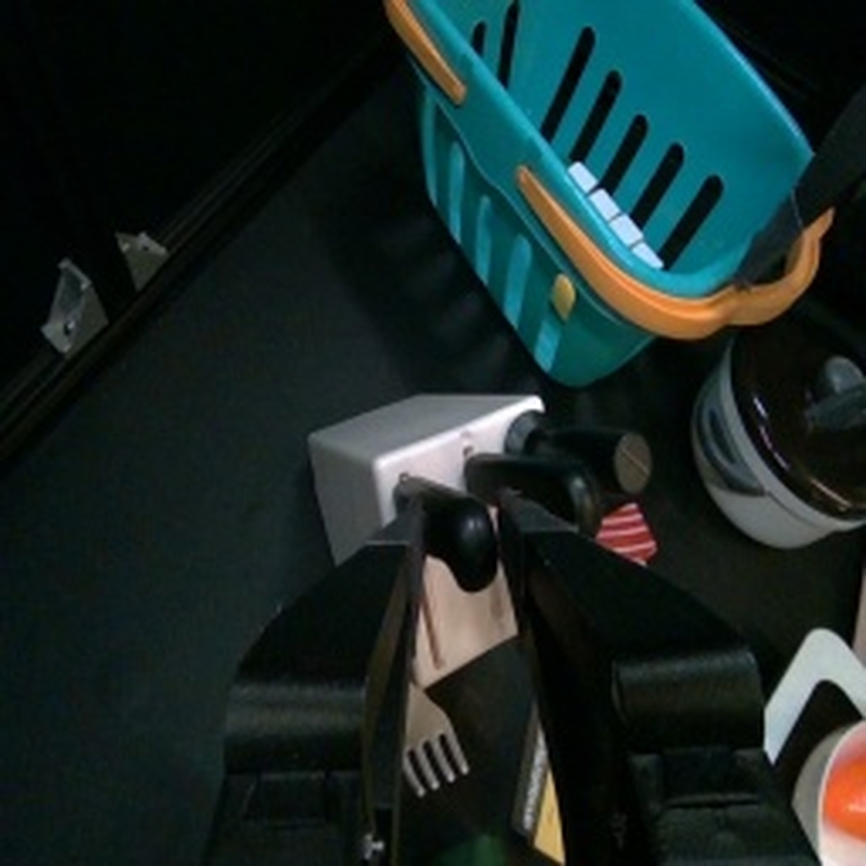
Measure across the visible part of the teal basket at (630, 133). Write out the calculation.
Actual span ≈ 22.4 cm
Opposite edges: (435, 204), (794, 122)
Apparent span = √((794 - 435)² + (204 - 122)²) = 368 px
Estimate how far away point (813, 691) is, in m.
0.29
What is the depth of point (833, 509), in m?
0.30
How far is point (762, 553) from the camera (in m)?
0.35
